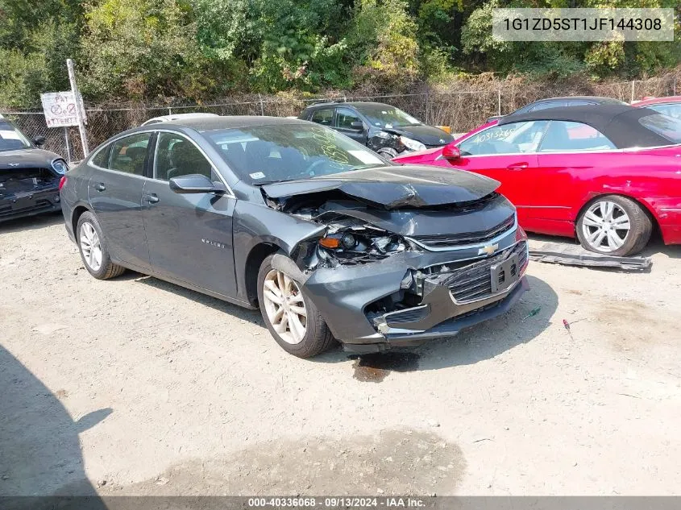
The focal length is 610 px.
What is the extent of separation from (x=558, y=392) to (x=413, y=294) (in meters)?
1.08

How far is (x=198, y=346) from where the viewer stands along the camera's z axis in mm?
4754

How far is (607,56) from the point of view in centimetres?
3062

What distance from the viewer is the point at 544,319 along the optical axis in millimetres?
4848

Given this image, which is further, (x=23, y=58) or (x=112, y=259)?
(x=23, y=58)

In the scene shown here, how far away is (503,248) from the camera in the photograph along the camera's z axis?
4332 mm

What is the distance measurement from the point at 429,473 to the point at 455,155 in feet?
15.9

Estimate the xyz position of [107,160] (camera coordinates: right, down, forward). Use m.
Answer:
(-2.38, -0.96, 6.19)

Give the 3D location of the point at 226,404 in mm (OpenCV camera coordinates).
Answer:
(-733, 955, 3879)

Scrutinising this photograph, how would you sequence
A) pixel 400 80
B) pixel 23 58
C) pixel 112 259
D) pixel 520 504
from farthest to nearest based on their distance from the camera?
pixel 400 80 → pixel 23 58 → pixel 112 259 → pixel 520 504

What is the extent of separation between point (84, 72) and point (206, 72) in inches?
169

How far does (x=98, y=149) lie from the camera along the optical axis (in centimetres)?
643

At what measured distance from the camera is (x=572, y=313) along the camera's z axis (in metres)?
4.96

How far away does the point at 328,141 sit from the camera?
5.51 metres

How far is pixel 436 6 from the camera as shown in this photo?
3133cm

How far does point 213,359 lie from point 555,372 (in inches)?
95.1

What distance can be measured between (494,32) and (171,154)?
28358 millimetres

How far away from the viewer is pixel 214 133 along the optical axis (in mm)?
5109

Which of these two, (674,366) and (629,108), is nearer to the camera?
(674,366)

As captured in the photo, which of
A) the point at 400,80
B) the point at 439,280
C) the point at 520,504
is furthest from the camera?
the point at 400,80

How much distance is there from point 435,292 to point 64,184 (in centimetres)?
481

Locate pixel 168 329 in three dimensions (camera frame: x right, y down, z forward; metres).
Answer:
(-1.46, 0.63, 5.11)

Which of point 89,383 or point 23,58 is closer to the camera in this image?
point 89,383
